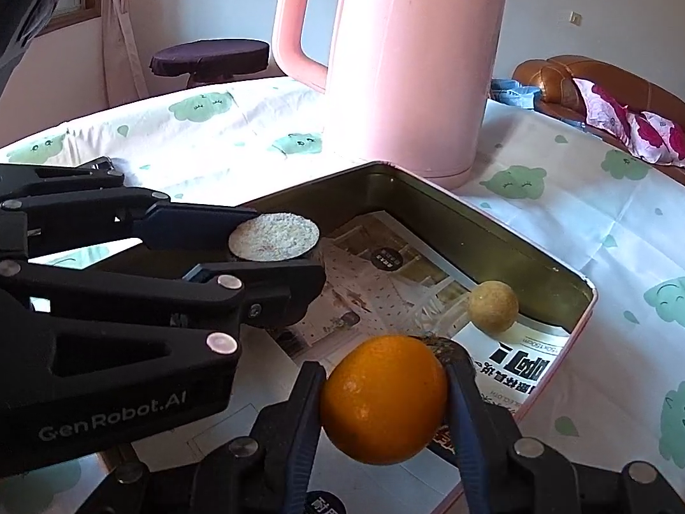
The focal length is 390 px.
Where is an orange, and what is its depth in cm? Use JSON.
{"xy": [385, 395], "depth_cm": 9.7}
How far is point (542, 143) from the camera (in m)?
0.34
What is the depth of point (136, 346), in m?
0.07
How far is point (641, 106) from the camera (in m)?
2.23
